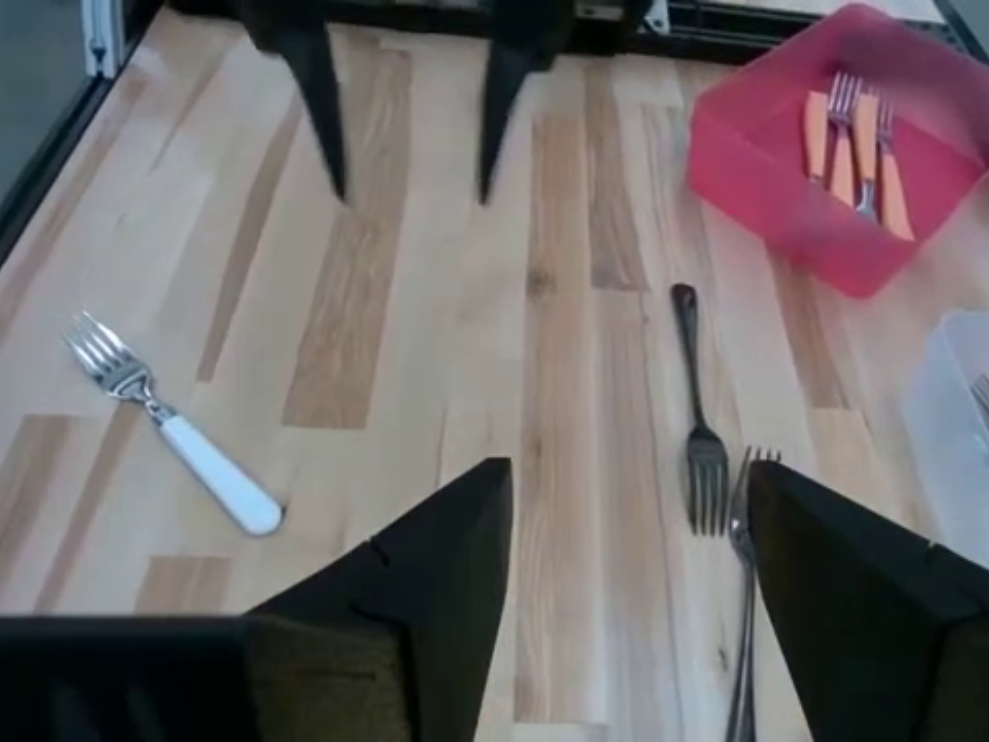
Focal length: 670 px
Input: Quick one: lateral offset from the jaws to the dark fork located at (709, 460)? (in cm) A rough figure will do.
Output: right: 7 centimeters
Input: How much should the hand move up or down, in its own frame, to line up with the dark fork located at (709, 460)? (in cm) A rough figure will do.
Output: down: 12 centimeters
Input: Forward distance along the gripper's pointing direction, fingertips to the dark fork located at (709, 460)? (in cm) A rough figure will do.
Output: 24 centimeters
